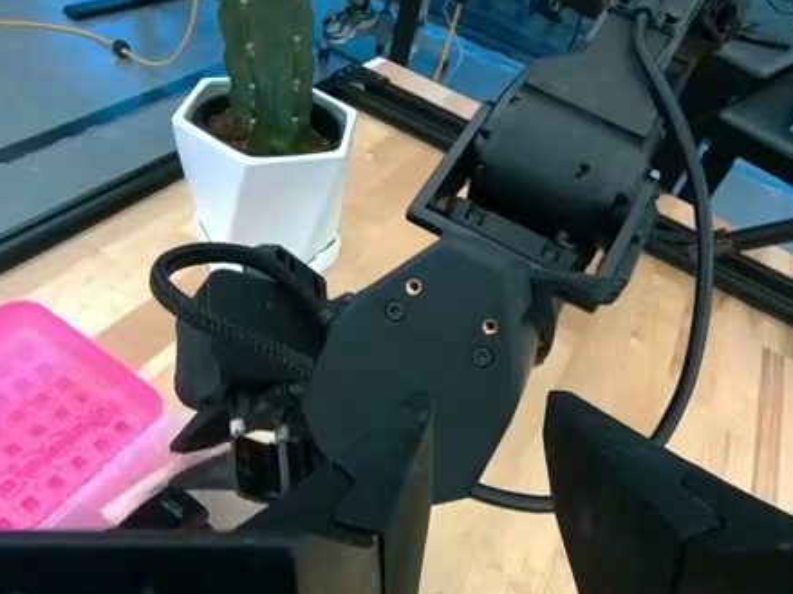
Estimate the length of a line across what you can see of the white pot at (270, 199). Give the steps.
True size ≈ 12.7 cm
Edges: (181, 161), (344, 184)
Apparent size = √((344 - 181)² + (184 - 161)²) = 165 px
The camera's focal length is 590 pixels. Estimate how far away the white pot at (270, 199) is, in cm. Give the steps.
Distance = focal length · true size / apparent size = 590 · 12.7 / 165 = 45.4 cm
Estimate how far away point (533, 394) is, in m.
0.52
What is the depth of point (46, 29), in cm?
252.2
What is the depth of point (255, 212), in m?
0.45
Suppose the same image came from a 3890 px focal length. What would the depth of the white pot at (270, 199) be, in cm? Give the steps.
Distance = focal length · true size / apparent size = 3890 · 12.7 / 165 = 299.4 cm
